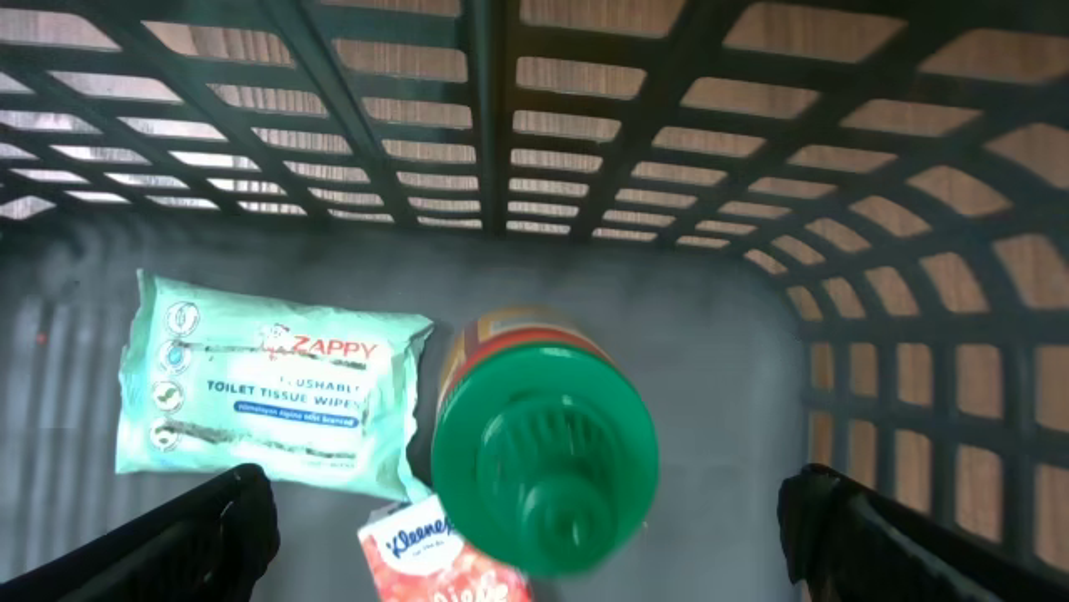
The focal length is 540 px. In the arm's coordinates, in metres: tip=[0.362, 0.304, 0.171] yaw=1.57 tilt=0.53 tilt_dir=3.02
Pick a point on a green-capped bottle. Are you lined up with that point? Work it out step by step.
Green-capped bottle: pixel (543, 455)
Spot straight below the gripper: (531, 493)
Offset right in the image ≈ 0.001 m
Offset up in the image ≈ 0.009 m
Image right, in the arm's axes = (cos(yaw), sin(yaw)) = (cos(1.57), sin(1.57)) = (0.001, 1.000)
Image up, in the arm's axes = (-sin(yaw), cos(yaw)) = (-1.000, 0.001)
Move = offset right × image right + offset up × image up = 0.001 × (0.001, 1.000) + 0.009 × (-1.000, 0.001) = (-0.009, 0.001) m
Goal = tip + move = (0.362, 0.304) + (-0.009, 0.001) = (0.353, 0.305) m
Length of the move = √((-0.009)² + 0.001²) = 0.009 m
Lined up (within 0.02 m)? 0.009 < 0.02, so yes
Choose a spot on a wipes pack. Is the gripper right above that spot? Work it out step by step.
Wipes pack: pixel (268, 393)
Spot straight below the gripper: (531, 493)
Offset right in the image ≈ -0.096 m
Offset up in the image ≈ 0.005 m
Image right, in the arm's axes = (cos(yaw), sin(yaw)) = (cos(1.57), sin(1.57)) = (0.001, 1.000)
Image up, in the arm's axes = (-sin(yaw), cos(yaw)) = (-1.000, 0.001)
Move = offset right × image right + offset up × image up = -0.096 × (0.001, 1.000) + 0.005 × (-1.000, 0.001) = (-0.005, -0.096) m
Goal = tip + move = (0.362, 0.304) + (-0.005, -0.096) = (0.357, 0.208) m
Length of the move = √((-0.005)² + (-0.096)²) = 0.096 m
Lined up (within 0.02 m)? 0.096 ≥ 0.02, so no
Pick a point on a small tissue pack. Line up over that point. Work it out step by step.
Small tissue pack: pixel (438, 566)
Spot straight below the gripper: (531, 493)
Offset right in the image ≈ -0.029 m
Offset up in the image ≈ -0.064 m
Image right, in the arm's axes = (cos(yaw), sin(yaw)) = (cos(1.57), sin(1.57)) = (0.001, 1.000)
Image up, in the arm's axes = (-sin(yaw), cos(yaw)) = (-1.000, 0.001)
Move = offset right × image right + offset up × image up = -0.029 × (0.001, 1.000) + (-0.064) × (-1.000, 0.001) = (0.064, -0.029) m
Goal = tip + move = (0.362, 0.304) + (0.064, -0.029) = (0.426, 0.275) m
Length of the move = √(0.064² + (-0.029)²) = 0.070 m
Lined up already (within 0.02 m)? 0.070 ≥ 0.02, so no
